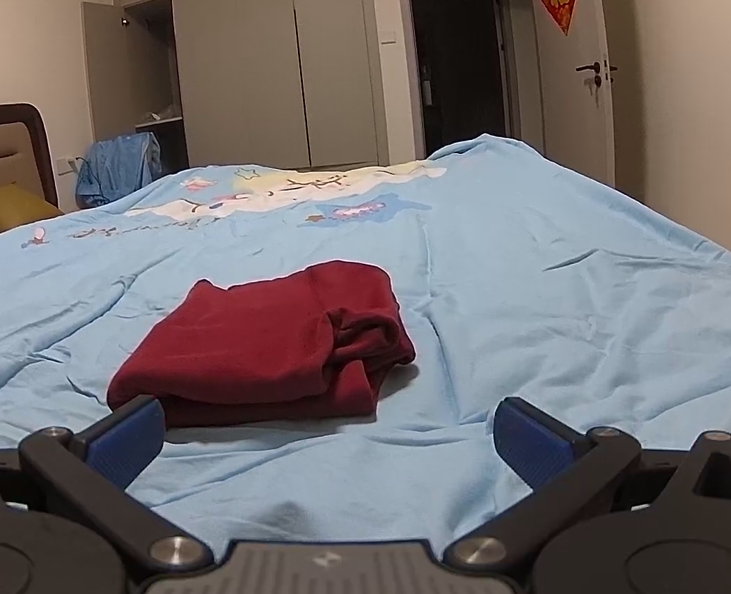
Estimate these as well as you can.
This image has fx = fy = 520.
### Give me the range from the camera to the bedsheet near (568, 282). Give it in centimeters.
approx. 59.1 centimeters

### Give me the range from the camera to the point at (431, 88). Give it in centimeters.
approx. 435.3 centimeters

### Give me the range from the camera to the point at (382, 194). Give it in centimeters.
approx. 124.6 centimeters

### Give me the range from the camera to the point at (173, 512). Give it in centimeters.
approx. 26.5 centimeters

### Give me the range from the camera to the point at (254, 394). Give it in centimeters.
approx. 36.4 centimeters

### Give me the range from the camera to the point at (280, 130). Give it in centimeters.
approx. 310.3 centimeters

